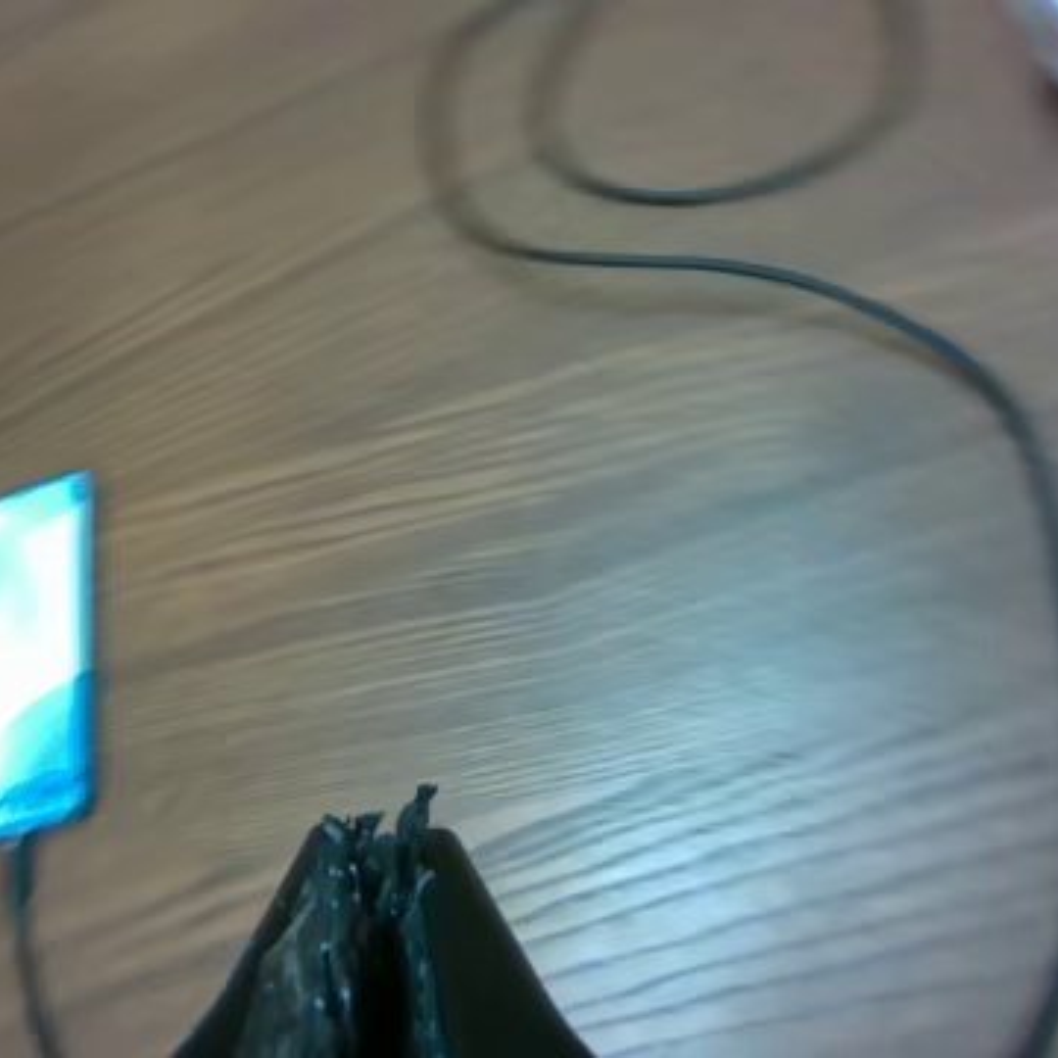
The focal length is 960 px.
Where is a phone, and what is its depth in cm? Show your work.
Position in the image: (19, 662)
Opposite edges: (16, 492), (16, 839)
Size in the image = 839 - 492 = 347 px
Actual size: about 15.9 cm
Depth = focal length * actual size / size in the image = 960 * 15.9 / 347 = 44.0 cm
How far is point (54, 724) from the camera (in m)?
0.40
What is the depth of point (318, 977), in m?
0.06
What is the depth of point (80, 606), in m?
0.42
